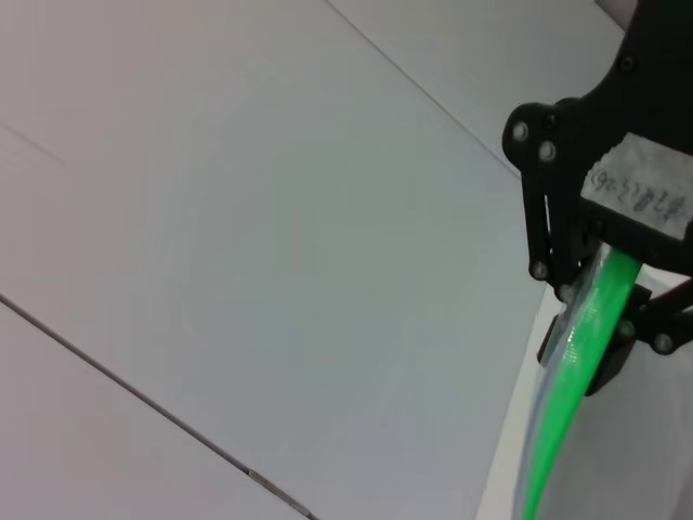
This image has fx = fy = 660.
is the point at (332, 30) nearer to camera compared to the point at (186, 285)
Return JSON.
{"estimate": false}

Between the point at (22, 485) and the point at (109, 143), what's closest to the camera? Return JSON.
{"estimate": "point at (22, 485)"}

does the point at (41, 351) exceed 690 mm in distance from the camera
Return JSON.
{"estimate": false}

